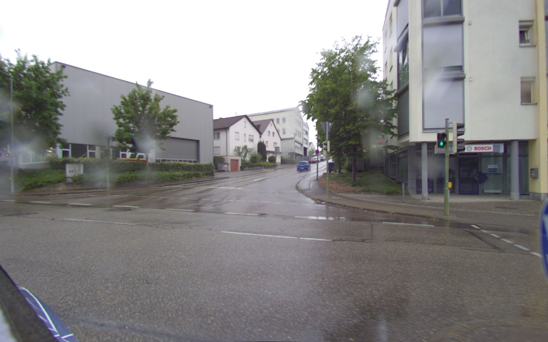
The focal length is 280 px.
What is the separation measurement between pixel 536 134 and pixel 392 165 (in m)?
11.4

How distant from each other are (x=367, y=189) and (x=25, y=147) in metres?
26.4

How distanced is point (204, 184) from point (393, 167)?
17387 mm

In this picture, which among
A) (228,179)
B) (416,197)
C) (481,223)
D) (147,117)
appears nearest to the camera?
(481,223)

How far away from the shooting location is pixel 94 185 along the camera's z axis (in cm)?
2211

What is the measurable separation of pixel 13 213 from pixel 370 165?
2800 cm

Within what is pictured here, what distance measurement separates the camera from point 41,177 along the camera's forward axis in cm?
2258

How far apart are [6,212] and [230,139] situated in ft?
140

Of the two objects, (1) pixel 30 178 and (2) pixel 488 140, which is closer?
(2) pixel 488 140

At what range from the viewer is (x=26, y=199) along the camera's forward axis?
1858cm

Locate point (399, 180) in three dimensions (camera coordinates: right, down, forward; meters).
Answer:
(9.57, 0.76, 20.96)

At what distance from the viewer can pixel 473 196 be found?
16.2 meters

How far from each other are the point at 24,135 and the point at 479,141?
31.2 m

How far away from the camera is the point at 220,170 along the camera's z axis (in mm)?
47634

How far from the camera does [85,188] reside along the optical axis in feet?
71.8

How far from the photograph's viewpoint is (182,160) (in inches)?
1681

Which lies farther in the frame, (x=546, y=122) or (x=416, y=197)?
(x=416, y=197)

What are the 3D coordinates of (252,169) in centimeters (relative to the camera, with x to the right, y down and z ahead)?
(-322, -12, 5178)

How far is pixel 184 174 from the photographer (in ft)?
96.9

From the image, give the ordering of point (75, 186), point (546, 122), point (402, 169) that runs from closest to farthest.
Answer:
point (546, 122)
point (402, 169)
point (75, 186)

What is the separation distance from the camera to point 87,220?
9.72 m

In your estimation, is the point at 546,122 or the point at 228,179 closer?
the point at 546,122

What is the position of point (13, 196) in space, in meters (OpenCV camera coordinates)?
(-17.61, 1.77, 19.56)
